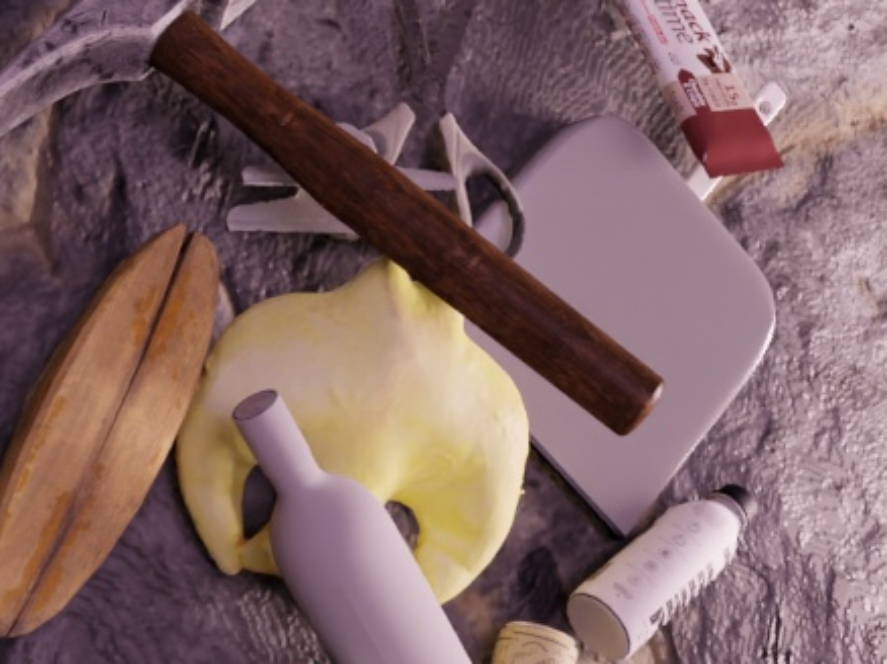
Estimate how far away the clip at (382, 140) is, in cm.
84.4
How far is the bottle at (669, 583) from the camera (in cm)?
91.4
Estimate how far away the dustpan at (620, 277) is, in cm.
94.8
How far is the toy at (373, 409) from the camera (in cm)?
82.4
